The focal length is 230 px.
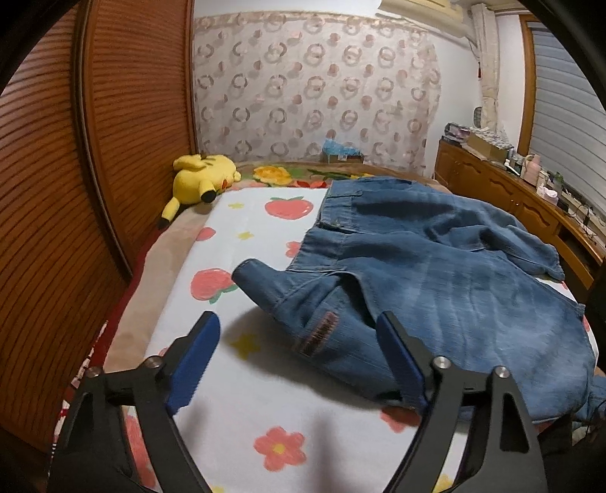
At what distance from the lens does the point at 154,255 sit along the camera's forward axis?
0.569 m

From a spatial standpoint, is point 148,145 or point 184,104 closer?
point 148,145

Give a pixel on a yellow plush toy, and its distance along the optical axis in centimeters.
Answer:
(201, 178), 78.0 centimeters

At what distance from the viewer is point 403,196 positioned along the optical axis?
31.0 cm

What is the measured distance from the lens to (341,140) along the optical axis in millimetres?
1762

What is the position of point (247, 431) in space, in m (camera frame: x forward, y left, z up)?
(0.124, 0.033, -0.118)

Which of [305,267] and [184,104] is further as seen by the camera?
[184,104]

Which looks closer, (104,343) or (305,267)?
(305,267)

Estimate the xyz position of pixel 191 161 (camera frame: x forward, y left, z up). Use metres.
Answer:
(0.799, 0.411, 0.368)

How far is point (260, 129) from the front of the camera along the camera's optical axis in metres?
1.707

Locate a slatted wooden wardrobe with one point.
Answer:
(76,171)

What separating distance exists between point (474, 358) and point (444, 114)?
2288 mm

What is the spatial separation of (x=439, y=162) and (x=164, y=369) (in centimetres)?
236.7

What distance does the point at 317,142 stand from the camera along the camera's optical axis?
5.821ft

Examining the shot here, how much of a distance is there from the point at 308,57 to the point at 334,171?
3.626 ft

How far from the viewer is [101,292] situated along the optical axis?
482mm

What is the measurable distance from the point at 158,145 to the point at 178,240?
1.384 ft

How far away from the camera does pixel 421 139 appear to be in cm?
166.7

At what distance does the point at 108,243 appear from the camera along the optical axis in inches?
20.48
